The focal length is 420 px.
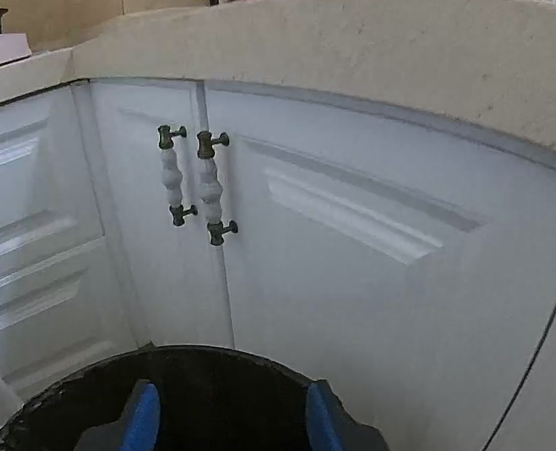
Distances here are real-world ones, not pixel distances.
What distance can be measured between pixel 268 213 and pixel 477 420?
0.241 meters

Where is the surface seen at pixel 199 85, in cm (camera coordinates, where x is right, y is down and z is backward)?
(-7.2, -13.7, -38.6)

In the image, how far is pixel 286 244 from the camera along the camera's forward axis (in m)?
0.365

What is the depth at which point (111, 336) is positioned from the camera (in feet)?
2.845

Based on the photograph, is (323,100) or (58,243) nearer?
(323,100)

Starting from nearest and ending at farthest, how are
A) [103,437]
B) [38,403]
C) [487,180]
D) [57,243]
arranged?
[103,437], [487,180], [38,403], [57,243]

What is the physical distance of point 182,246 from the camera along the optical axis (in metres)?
0.549

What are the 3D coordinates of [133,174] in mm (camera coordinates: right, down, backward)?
(-218, -83, -614)

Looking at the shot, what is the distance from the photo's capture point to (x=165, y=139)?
0.418 meters

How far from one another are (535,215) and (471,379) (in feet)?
0.396

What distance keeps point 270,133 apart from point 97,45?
337 mm

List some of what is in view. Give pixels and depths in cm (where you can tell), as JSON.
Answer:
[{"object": "corner cabinets", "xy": [165, 271], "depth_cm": 64.4}, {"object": "black round bin", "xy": [70, 434]}]

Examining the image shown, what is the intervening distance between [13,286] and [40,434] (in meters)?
0.551

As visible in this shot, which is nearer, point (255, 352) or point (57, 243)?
point (255, 352)

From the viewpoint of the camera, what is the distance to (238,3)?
0.256 m

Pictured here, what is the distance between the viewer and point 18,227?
661 millimetres

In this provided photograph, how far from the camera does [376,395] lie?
0.325 m

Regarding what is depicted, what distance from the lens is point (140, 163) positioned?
580 mm
